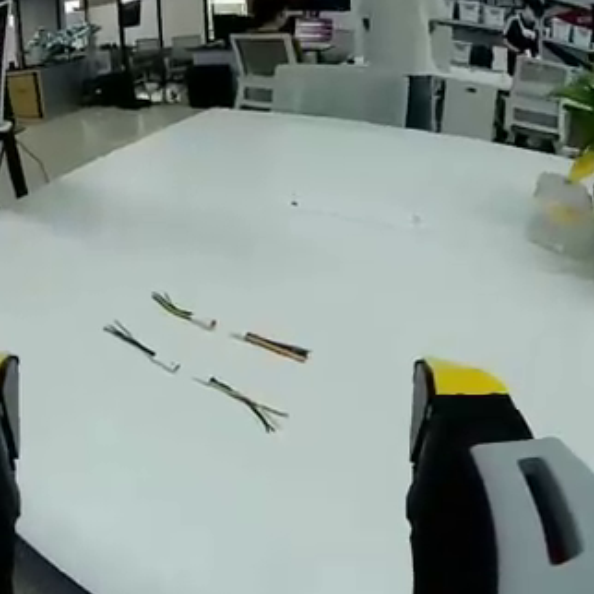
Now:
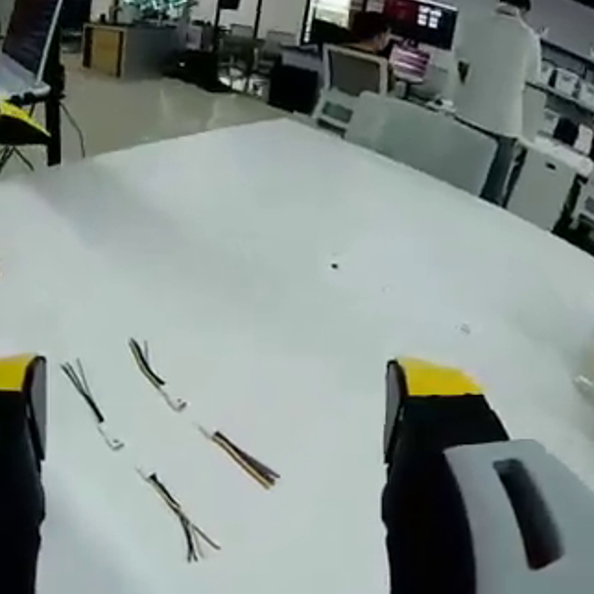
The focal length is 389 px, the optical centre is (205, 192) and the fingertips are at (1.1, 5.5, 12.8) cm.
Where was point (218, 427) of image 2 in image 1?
[247, 330]
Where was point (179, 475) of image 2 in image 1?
[232, 372]
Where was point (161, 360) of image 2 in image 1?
[182, 300]
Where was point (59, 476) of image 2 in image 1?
[136, 406]
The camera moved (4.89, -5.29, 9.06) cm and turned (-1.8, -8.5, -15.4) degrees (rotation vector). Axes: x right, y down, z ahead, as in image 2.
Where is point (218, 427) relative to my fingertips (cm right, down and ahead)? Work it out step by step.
Same point in image 1: (247, 330)
Lens distortion: too large to triangulate
Depth ≈ 28.3 cm
Right of the camera ≈ 1.1 cm
Down from the camera ≈ 19.7 cm
From the fingertips = (right, down, depth) - fingertips = (1.1, 19.7, 28.3) - (1.1, 5.5, 12.8) = (0.0, 14.2, 15.5) cm
Would closing now pinch that exact spot? no
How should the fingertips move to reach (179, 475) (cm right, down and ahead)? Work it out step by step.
Same point in image 1: (232, 372)
Lens distortion: too large to triangulate
Depth ≈ 23.9 cm
Right of the camera ≈ -1.9 cm
Down from the camera ≈ 21.5 cm
From the fingertips = (right, down, depth) - fingertips = (-1.9, 21.5, 23.9) - (1.1, 5.5, 12.8) = (-3.0, 16.0, 11.1) cm
Would closing now pinch that exact spot? no
